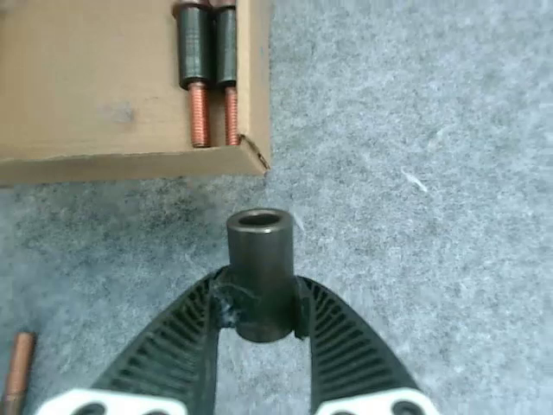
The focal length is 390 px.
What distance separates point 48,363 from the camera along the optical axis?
0.19 m

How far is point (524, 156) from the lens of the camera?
17.6 centimetres

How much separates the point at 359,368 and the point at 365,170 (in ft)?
0.37

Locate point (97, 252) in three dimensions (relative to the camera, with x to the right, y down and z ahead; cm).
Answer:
(-9.4, 2.2, 19.4)

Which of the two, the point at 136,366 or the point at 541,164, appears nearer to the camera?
the point at 136,366

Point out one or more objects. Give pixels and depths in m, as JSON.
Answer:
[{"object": "dark sleeve", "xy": [258, 268], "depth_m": 0.104}]

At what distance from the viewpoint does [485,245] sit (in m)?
0.17

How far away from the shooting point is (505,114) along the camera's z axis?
0.585 ft

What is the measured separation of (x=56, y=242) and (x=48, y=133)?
0.06 metres

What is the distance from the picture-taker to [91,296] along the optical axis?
19.2cm

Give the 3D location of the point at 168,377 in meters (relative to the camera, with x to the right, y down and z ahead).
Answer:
(-0.024, 0.035, 0.082)

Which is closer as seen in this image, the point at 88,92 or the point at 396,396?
the point at 396,396

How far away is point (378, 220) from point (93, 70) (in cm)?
16.3

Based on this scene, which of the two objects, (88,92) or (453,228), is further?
(88,92)

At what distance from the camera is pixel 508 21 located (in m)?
0.18

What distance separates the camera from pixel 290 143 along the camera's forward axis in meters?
0.19

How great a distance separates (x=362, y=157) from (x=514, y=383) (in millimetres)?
117

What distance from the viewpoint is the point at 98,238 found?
0.638ft
